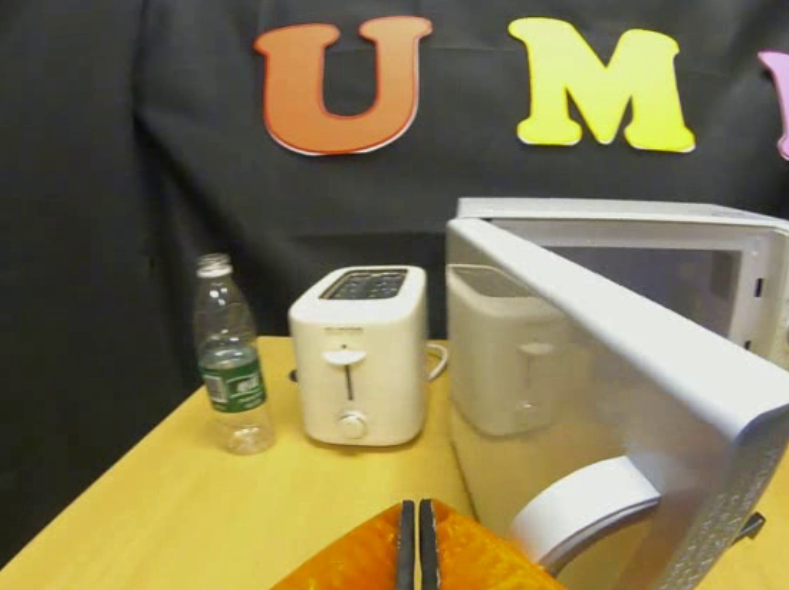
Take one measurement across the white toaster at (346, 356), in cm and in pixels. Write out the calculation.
True size ~ 12.3 cm
Edge pixels: (295, 357), (425, 355)
Apparent size = sqrt((425 - 295)**2 + (357 - 355)**2) = 130 px
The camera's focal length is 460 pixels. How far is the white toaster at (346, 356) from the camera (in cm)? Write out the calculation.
Distance = focal length * true size / apparent size = 460 * 12.3 / 130 = 43.5 cm
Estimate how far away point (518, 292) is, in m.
0.210
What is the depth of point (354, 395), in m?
0.423
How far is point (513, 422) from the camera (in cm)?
23.2
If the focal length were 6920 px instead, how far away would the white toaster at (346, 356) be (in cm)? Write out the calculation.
Distance = focal length * true size / apparent size = 6920 * 12.3 / 130 = 654.7 cm
